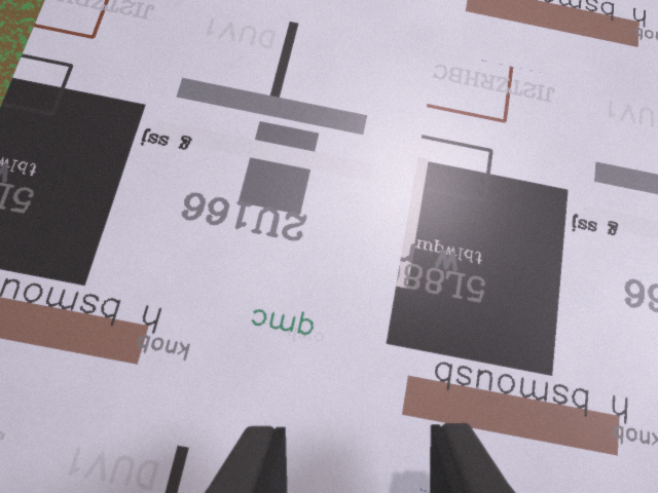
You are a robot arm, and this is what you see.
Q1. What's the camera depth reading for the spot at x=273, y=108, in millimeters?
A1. 146 mm.

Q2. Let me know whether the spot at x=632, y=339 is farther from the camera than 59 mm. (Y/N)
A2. Y.

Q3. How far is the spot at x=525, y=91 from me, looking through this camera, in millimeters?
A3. 148 mm.

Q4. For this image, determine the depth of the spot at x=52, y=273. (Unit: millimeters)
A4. 134 mm.

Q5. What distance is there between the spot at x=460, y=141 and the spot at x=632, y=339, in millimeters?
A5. 67 mm.

